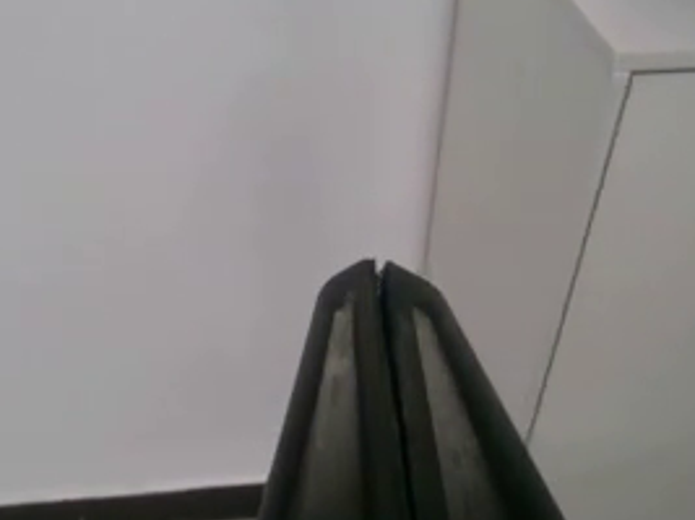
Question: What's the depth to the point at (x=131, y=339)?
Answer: 71.0 cm

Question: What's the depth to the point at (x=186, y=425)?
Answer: 78.6 cm

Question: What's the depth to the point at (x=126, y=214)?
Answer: 63.6 cm

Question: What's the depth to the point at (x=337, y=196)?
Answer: 65.8 cm

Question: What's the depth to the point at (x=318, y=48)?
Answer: 58.6 cm

